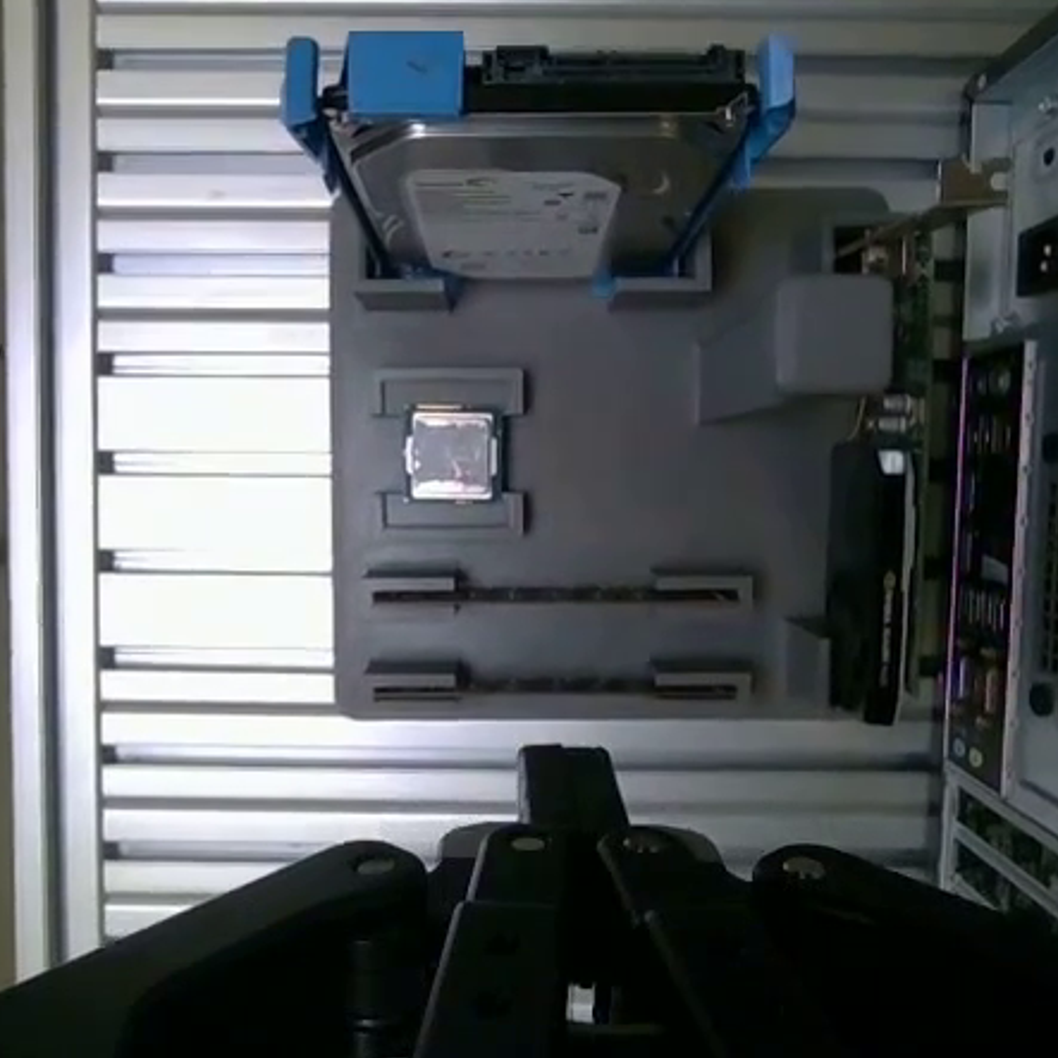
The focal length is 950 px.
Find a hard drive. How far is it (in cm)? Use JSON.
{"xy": [533, 189], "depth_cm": 25.8}
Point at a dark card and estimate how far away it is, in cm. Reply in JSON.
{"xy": [875, 595], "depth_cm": 30.1}
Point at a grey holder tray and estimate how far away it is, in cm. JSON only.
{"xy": [653, 497], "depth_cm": 36.7}
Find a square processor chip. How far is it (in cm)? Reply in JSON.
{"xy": [450, 454], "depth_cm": 35.6}
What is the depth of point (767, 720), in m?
0.38
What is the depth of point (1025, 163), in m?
0.35
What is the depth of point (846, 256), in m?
0.32
